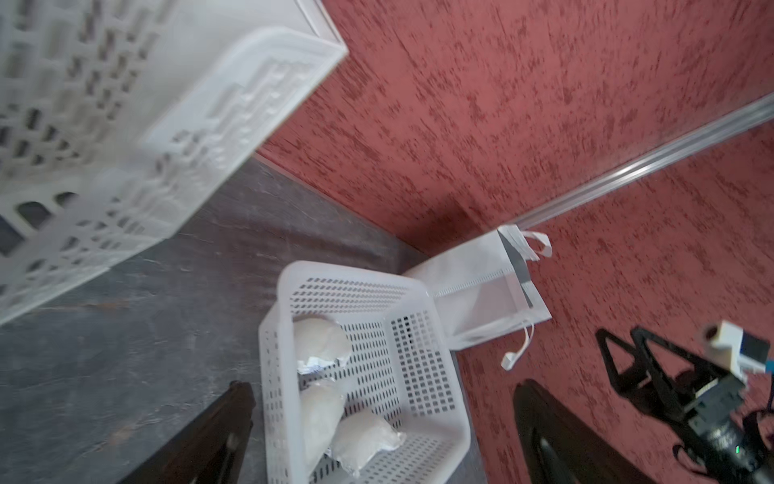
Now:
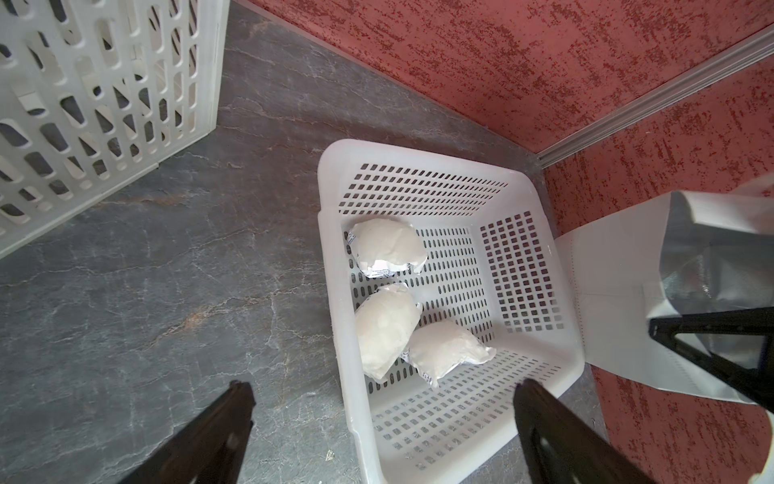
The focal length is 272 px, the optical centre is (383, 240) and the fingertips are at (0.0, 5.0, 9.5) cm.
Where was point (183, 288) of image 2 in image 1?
[114, 398]
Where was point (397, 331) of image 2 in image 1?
[325, 425]
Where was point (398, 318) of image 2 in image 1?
[326, 412]
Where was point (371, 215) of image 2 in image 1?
[305, 314]
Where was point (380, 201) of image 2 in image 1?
[315, 303]
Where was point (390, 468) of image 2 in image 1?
out of view
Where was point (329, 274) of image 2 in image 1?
[283, 380]
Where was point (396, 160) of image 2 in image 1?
[333, 275]
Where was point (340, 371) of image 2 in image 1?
[276, 473]
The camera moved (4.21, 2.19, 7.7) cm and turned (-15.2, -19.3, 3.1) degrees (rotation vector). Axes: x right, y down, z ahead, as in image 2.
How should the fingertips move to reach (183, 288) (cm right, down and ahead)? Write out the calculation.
In image 1: (114, 398)
Lens distortion: small
Corrected for the turn = (114, 398) rotated by (15.2, 19.3, -3.1) degrees = (274, 299)
Shift in x = 274 − 183 = 91 px
Pixels from centre = 274 − 383 = -109 px
Depth = (focal length × move right − pixels from centre × move ahead) ÷ shift = (272 × 4.21 − (-109) × 7.7) ÷ 91 = (1145.12 − (-839.3)) ÷ 91 = 1984.42 ÷ 91 = 21.8 cm
Right of the camera ≈ -16.0 cm
Down from the camera ≈ 3.6 cm
From the fingertips = (right, down, depth) − fingertips = (-16.0, 3.6, 21.8) − (0.0, 5.0, 9.5) = (-16.0, -1.4, 12.3) cm
Between the fingers? no
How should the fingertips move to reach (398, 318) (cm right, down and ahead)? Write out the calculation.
In image 1: (326, 412)
Lens distortion: small
Corrected for the turn = (326, 412) rotated by (15.2, 19.3, -3.1) degrees = (427, 323)
Shift in x = 427 − 398 = 29 px
Pixels from centre = 427 − 383 = 44 px
Depth = (focal length × move right − pixels from centre × move ahead) ÷ shift = (272 × 4.21 − 44 × 7.7) ÷ 29 = (1145.12 − 338.8) ÷ 29 = 806.32 ÷ 29 = 27.8 cm
Right of the camera ≈ 1.5 cm
Down from the camera ≈ 7.4 cm
From the fingertips = (right, down, depth) − fingertips = (1.5, 7.4, 27.8) − (0.0, 5.0, 9.5) = (1.5, 2.4, 18.3) cm
Between the fingers? no
